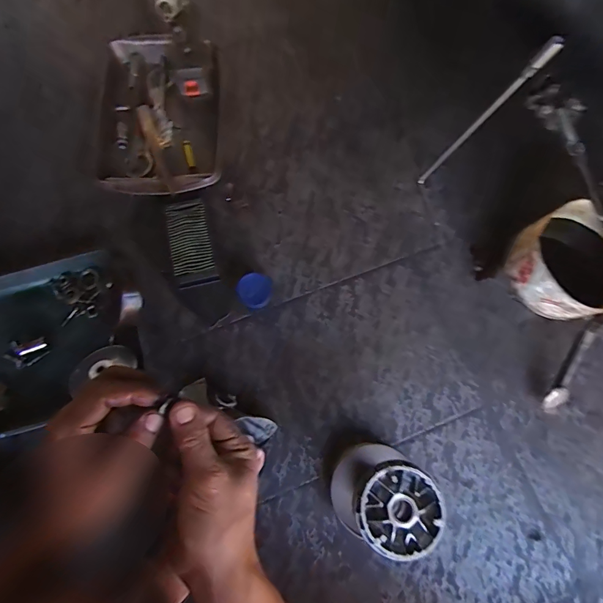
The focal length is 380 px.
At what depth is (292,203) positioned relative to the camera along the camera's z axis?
2.423 feet

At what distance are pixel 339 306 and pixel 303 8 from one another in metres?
0.765

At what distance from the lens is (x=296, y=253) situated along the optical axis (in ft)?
2.361

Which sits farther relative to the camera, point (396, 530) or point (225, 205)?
point (225, 205)

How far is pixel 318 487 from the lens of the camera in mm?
615

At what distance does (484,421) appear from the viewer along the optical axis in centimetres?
65.7

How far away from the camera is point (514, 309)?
70.0cm

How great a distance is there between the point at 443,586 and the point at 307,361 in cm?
40.1

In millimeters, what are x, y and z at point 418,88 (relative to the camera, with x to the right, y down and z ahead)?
(239, -436, 783)

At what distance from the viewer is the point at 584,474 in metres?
0.639

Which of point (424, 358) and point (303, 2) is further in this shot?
point (303, 2)

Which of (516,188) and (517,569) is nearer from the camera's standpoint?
(517,569)

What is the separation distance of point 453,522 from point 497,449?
14.0cm

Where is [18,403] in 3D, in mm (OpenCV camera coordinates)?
(-476, 172, 614)

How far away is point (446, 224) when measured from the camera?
2.420 ft

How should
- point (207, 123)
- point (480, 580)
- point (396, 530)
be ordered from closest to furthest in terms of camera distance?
point (396, 530) → point (480, 580) → point (207, 123)

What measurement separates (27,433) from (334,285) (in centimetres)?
55.8

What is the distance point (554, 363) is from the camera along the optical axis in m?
0.689

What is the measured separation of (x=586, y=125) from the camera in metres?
0.534

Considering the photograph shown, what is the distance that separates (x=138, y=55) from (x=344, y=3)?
516 millimetres

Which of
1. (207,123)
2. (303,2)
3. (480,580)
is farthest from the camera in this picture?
(303,2)

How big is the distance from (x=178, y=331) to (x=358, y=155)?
49.5 cm

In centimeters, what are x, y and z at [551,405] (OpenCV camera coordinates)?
(41.5, 17.3, 64.6)
